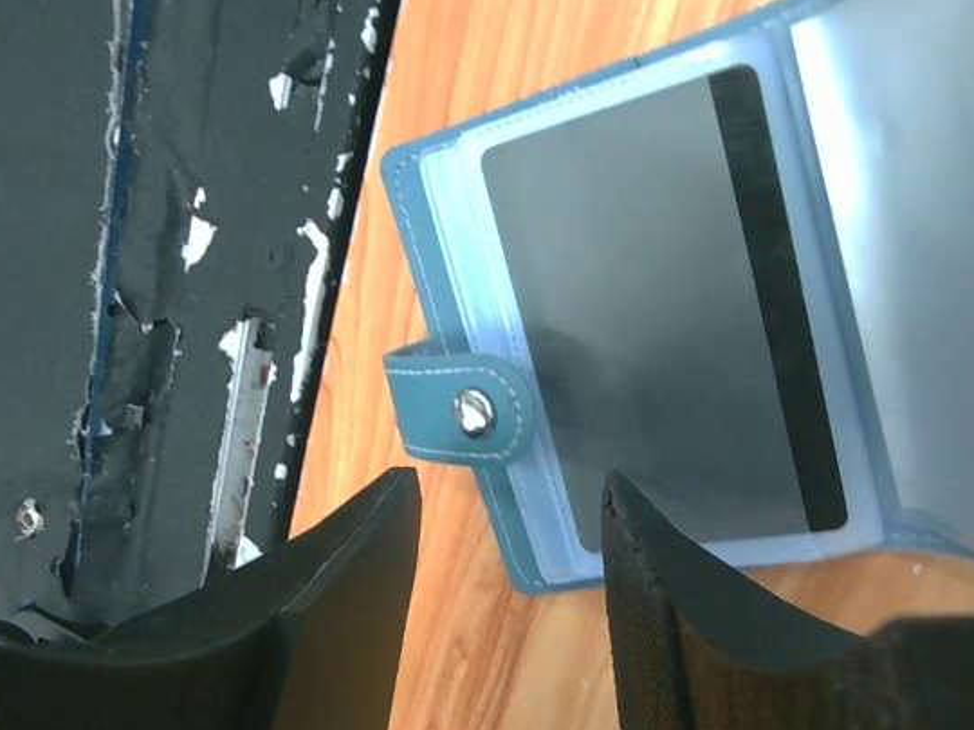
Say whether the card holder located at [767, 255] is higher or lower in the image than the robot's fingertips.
higher

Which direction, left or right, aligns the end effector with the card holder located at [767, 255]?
right

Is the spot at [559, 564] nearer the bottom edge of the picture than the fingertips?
yes

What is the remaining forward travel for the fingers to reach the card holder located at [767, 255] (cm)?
2.4

